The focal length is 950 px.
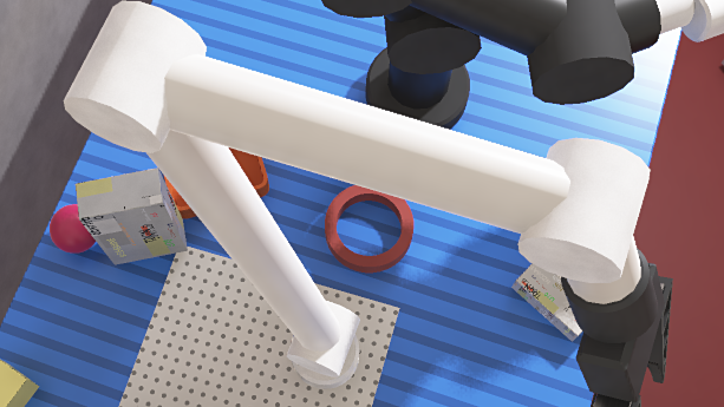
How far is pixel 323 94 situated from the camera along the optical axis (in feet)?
1.696

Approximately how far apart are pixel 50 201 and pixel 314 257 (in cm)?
59.1

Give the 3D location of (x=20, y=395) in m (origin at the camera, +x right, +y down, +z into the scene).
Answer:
(-0.369, 0.209, 1.007)

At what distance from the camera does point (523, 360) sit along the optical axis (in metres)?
1.062

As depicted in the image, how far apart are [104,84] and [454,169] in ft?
0.623

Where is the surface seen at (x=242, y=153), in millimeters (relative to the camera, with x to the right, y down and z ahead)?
(-144, -60, 1141)

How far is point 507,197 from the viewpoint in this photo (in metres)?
0.517

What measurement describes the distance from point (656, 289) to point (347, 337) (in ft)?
1.239

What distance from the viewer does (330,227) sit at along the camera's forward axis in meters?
1.087

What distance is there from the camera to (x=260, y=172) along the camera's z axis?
1.132 metres

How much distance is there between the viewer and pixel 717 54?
7.457 ft

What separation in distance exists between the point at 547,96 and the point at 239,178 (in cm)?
41.1

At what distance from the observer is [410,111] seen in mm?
1128

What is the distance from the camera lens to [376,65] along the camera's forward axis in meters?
1.149

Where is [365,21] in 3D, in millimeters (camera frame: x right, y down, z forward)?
(4, -232, 1211)

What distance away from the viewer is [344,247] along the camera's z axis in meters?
1.079
